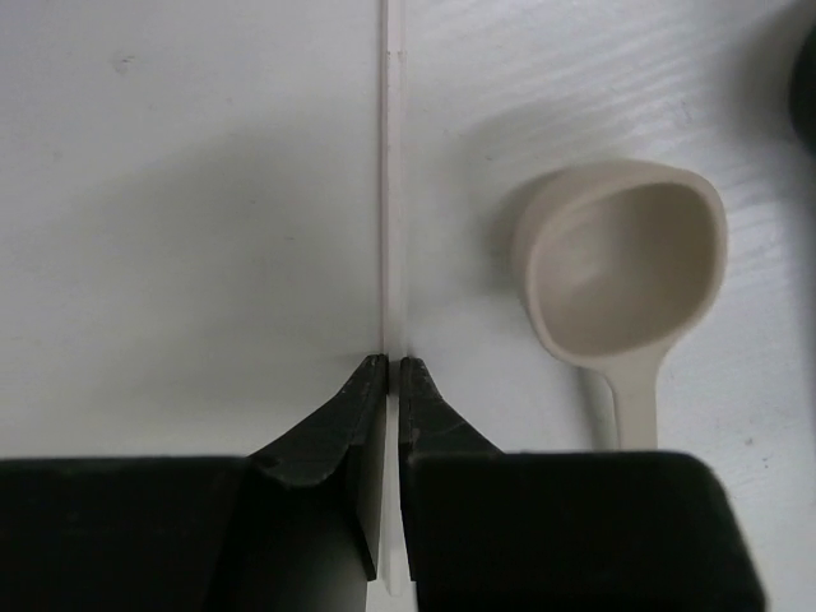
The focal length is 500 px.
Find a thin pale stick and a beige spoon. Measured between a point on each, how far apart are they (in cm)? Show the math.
Thin pale stick: pixel (393, 191), depth: about 12.8 cm
Beige spoon: pixel (625, 268), depth: about 13.2 cm
Offset across the image: about 6.4 cm
Depth offset = 13.2 - 12.8 = 0.4 cm
Total distance = sqrt(offset across the image^2 + depth offset^2) = sqrt(6.4^2 + 0.4^2) = 6.4 cm
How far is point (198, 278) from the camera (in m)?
0.14
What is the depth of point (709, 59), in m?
0.12
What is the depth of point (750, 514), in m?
0.18
